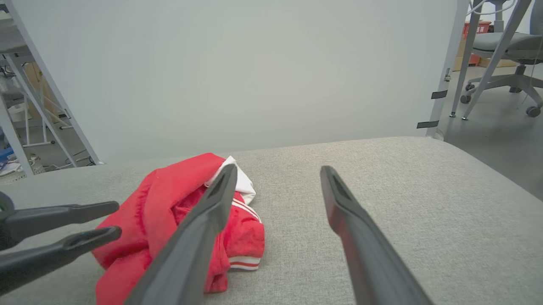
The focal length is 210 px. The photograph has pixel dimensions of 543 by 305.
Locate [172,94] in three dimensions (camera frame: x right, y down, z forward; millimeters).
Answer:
(-299, -174, 632)

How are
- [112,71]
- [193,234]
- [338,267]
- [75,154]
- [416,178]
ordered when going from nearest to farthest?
[193,234] < [338,267] < [416,178] < [112,71] < [75,154]

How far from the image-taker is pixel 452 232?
0.746 feet

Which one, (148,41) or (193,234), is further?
(148,41)

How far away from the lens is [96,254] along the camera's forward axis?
0.199 m

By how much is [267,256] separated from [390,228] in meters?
0.145

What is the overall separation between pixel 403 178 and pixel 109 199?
474 millimetres

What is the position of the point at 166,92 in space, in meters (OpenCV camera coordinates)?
(-0.318, -0.180, 0.629)

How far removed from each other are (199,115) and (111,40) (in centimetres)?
30.7

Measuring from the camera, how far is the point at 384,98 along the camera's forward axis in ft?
1.980

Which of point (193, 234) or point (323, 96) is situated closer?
point (193, 234)

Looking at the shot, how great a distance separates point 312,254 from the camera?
0.719 ft

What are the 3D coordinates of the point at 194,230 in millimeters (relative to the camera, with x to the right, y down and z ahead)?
(-26, 27, 69)

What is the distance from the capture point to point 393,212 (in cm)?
25.9

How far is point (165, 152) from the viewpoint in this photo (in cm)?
74.1

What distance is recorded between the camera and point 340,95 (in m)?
0.606

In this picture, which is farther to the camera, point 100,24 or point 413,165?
point 100,24

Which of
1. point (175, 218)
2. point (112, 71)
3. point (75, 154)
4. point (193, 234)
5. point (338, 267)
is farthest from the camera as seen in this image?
point (75, 154)

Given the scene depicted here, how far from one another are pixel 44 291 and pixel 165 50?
56.5cm

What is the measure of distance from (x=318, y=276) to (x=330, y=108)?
0.514 m

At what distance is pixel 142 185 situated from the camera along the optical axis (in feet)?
0.784

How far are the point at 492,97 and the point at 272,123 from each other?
194.6 centimetres

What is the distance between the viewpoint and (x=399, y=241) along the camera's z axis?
0.223 metres
